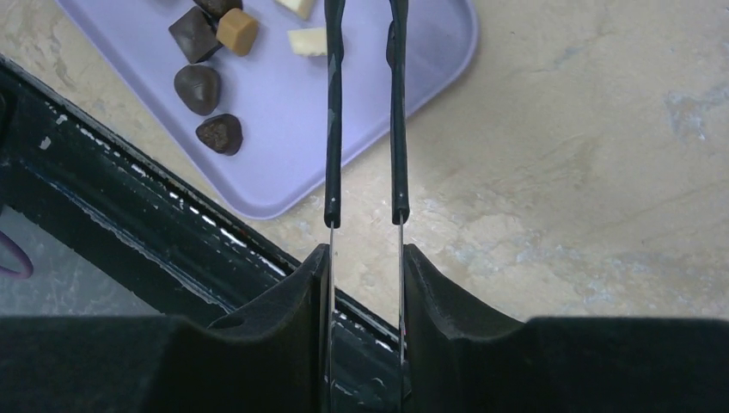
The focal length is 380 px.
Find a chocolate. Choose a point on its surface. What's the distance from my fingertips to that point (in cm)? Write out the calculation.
Where the fingertips would meet: at (367, 250), depth ≈ 15.0 cm
Chocolate: at (191, 30), depth ≈ 24.2 cm
Forward = object depth − fingertip depth = 24.2 − 15.0 = 9.2 cm
Right of the fingertips ≈ -11.6 cm
Down from the fingertips ≈ -13.4 cm
Straight-line distance = √(forward² + right² + down²) = √(9.2² + (-11.6)² + (-13.4)²) = 20.0 cm
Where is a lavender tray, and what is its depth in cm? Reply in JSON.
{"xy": [264, 178], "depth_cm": 28.9}
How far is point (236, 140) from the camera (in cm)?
27.6
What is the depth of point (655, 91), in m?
0.229
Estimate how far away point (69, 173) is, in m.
0.316
